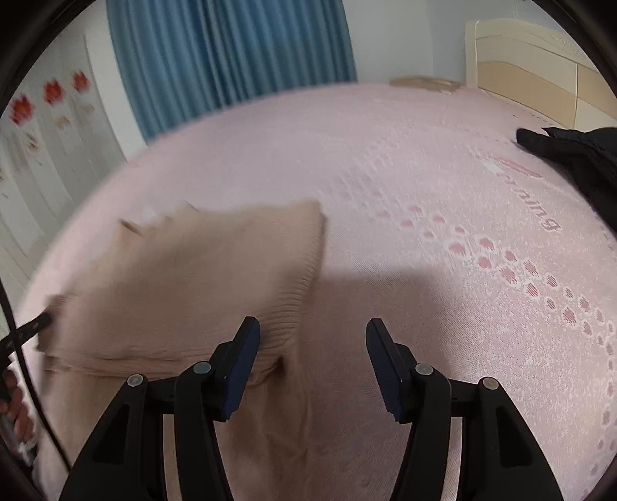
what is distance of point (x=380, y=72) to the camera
Approx. 135.8 cm
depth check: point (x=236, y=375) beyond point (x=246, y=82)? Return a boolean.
False
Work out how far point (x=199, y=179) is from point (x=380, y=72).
Approx. 182.7 cm
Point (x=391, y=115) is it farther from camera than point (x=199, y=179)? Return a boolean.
True
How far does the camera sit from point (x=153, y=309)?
Approx. 15.7 cm
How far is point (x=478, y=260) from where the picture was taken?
Approx. 15.3 cm
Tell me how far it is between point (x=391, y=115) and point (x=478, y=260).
Approx. 45.1 cm
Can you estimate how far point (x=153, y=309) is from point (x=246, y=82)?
Approx. 181.7 cm
